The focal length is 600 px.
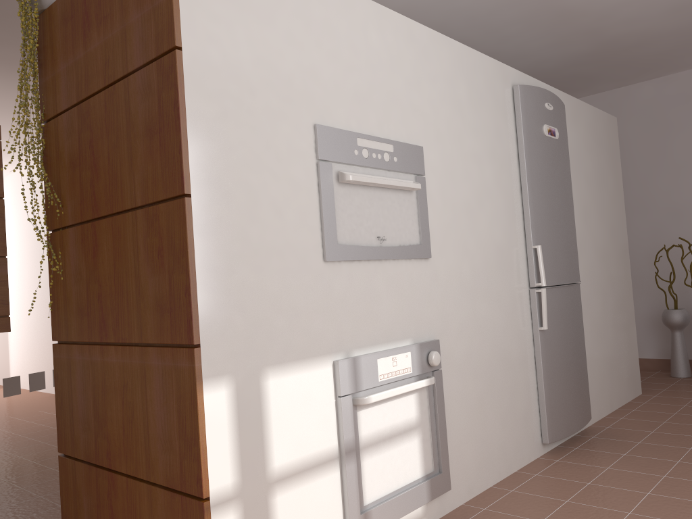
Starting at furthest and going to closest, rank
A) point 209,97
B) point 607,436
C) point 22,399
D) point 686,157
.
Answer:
point 22,399 → point 686,157 → point 607,436 → point 209,97

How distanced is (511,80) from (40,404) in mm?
5127

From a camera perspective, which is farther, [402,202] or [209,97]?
[402,202]

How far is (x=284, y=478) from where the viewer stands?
1765mm

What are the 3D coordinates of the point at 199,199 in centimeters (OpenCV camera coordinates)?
(-40, -16, 162)

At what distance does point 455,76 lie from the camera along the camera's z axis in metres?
2.69

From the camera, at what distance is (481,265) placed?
8.95ft

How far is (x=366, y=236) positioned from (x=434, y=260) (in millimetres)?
443

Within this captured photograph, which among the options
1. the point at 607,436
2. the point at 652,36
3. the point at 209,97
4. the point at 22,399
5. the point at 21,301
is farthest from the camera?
the point at 21,301

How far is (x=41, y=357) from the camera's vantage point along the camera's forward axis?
6510 millimetres

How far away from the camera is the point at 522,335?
297 cm

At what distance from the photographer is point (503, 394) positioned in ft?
9.14

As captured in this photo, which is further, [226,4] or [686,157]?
[686,157]

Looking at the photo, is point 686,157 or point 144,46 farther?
point 686,157

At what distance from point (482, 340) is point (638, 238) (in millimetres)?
3274

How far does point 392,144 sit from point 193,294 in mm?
1049

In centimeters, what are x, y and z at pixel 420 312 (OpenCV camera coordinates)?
(29, 21, 234)

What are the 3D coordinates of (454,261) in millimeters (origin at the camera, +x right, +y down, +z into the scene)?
(463, 10, 2558)

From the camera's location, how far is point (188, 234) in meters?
1.59

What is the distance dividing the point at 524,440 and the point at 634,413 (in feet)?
4.16

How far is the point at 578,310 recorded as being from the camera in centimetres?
340

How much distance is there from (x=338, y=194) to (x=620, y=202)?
3.00 meters

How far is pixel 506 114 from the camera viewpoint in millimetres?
3038
